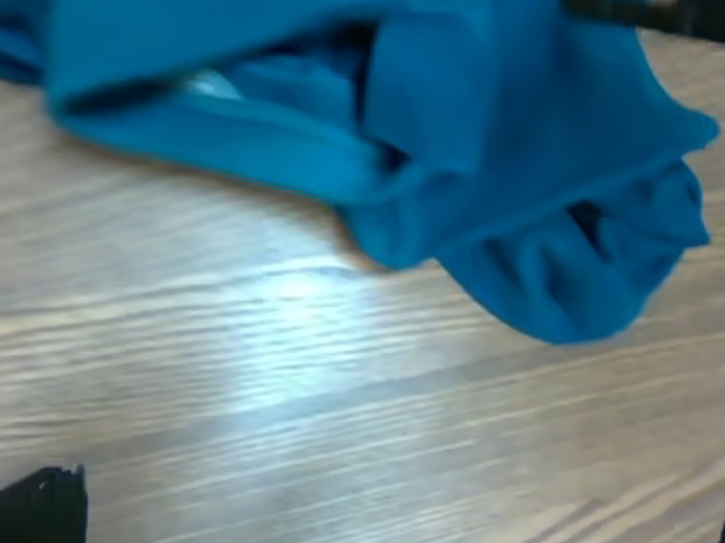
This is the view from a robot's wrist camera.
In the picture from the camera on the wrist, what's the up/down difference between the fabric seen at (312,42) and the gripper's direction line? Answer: 0.026 m up
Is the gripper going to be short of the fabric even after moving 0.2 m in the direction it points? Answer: yep
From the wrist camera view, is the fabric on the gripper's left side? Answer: yep
